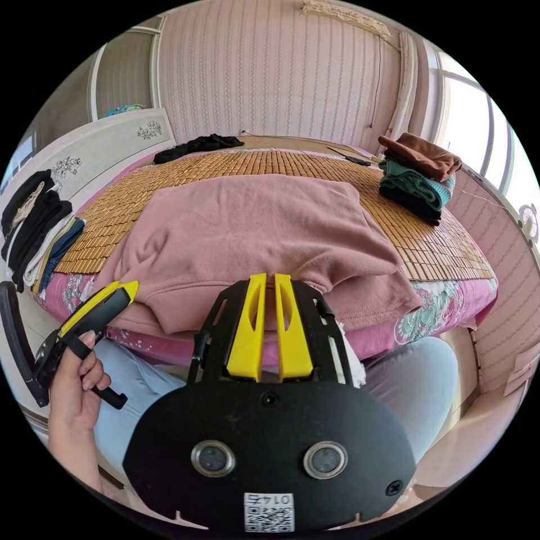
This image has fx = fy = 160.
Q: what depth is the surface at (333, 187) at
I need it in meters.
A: It's roughly 0.275 meters from the lens.
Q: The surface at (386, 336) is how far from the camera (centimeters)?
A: About 17.8 centimeters.
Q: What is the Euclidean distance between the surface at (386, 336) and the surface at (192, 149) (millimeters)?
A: Straight line: 1267 millimeters.
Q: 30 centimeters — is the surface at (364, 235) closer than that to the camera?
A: yes
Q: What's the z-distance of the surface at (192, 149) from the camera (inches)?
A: I'd estimate 29.9 inches.
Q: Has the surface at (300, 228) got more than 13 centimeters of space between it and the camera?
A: yes
